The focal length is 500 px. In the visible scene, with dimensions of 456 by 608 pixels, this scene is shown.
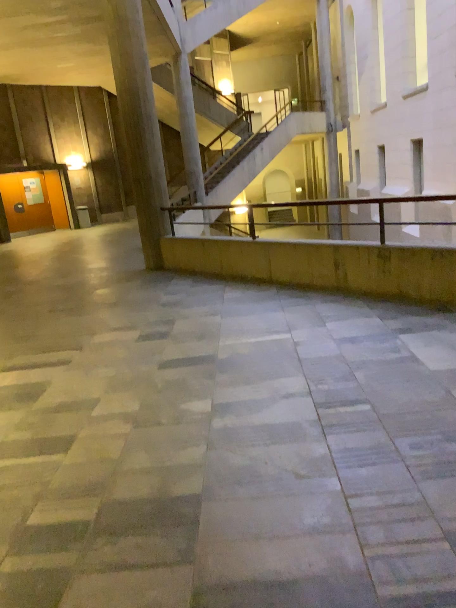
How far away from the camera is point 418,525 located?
6.15 feet

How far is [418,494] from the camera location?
2.04 metres

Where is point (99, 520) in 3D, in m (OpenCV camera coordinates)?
(-0.53, 0.93, 2.11)

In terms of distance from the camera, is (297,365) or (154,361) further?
(154,361)

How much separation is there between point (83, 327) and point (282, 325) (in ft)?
6.64

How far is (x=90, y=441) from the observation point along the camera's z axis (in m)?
2.77

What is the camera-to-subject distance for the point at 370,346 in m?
3.62

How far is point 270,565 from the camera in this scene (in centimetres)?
177

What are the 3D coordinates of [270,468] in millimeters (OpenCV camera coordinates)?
(203, 790, 2332)

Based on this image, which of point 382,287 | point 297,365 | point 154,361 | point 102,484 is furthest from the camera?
point 382,287

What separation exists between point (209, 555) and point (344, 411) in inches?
47.9

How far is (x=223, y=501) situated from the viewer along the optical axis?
7.00 ft

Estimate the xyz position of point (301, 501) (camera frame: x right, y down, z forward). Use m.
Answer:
(0.31, 0.84, 2.07)

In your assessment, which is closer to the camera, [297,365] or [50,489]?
[50,489]

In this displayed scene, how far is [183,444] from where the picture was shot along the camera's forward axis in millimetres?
2633

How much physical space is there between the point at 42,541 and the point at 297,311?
3.09 meters

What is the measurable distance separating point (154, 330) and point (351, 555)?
316cm

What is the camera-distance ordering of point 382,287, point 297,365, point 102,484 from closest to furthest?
1. point 102,484
2. point 297,365
3. point 382,287

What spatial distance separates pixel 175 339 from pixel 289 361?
1.17 metres

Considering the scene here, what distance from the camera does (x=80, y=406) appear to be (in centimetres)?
324

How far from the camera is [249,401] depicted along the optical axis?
9.91ft

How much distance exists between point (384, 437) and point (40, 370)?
2.71m
